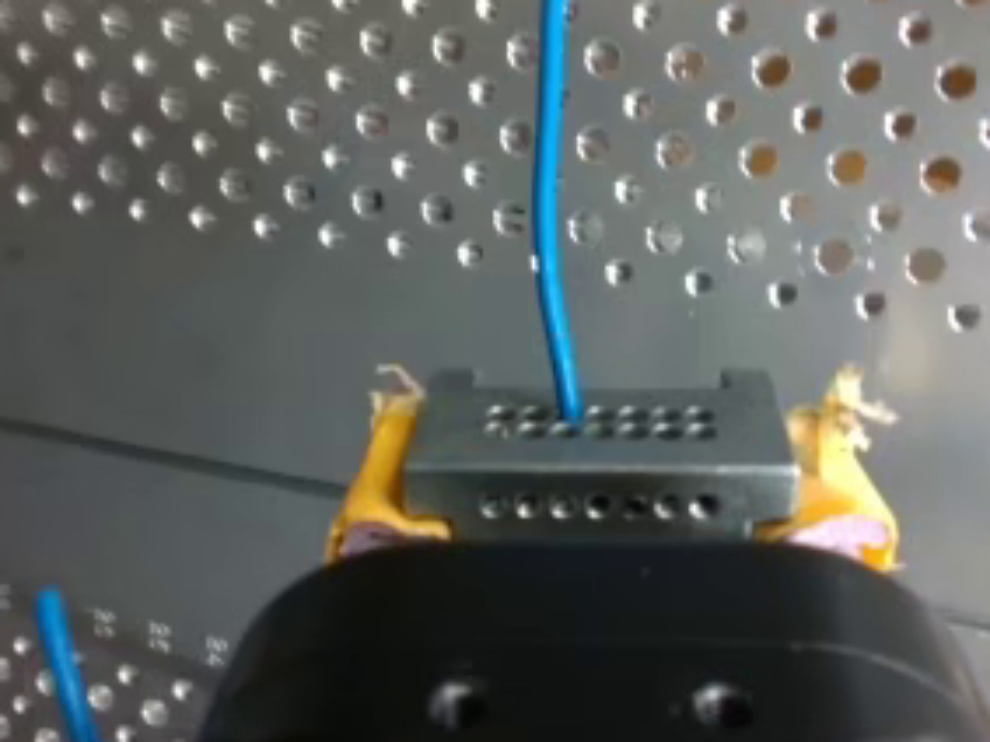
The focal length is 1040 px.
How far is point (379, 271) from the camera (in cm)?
28.0
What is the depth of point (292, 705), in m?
0.073
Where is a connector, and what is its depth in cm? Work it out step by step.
Pixel: (592, 442)
Endpoints: (407, 455), (792, 455)
Span in the image = 792 - 407 = 385 px
Actual span ≈ 4.2 cm
Depth = focal length * actual span / span in the image = 1040 * 4.2 / 385 = 11.3 cm
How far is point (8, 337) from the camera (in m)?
0.320
